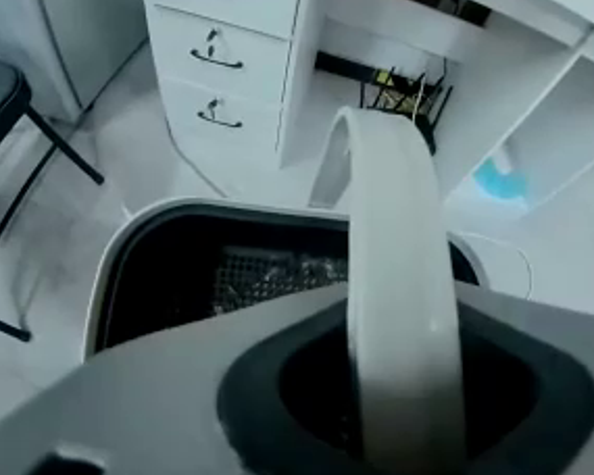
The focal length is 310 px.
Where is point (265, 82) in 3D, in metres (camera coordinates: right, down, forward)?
(-0.080, -0.320, 0.624)

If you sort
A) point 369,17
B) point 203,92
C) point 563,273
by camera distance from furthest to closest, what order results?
1. point 563,273
2. point 369,17
3. point 203,92

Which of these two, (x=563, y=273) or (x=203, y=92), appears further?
(x=563, y=273)

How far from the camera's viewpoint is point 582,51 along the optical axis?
341 mm

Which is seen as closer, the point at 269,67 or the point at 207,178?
the point at 269,67

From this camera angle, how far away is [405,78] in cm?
105.3

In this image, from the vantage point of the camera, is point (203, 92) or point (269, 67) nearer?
point (269, 67)

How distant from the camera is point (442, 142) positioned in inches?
37.21

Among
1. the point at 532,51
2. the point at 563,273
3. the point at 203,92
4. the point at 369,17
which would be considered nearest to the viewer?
the point at 532,51

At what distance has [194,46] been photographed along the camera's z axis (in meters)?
0.57

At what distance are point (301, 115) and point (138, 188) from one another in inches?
21.72

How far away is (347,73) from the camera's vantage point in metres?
1.10

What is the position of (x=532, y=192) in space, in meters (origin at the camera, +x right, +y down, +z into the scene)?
(0.770, -0.102, 0.854)

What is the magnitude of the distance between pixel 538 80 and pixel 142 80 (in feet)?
3.93

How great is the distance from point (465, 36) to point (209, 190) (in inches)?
36.02

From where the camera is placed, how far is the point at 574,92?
0.60 metres

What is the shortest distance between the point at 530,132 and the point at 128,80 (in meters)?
1.43

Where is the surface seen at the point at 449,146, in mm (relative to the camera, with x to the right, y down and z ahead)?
(480, -273, 892)

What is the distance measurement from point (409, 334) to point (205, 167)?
3.001 ft

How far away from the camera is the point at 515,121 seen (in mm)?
544

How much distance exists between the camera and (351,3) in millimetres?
744

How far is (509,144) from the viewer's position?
964 millimetres

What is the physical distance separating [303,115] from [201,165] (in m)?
0.38
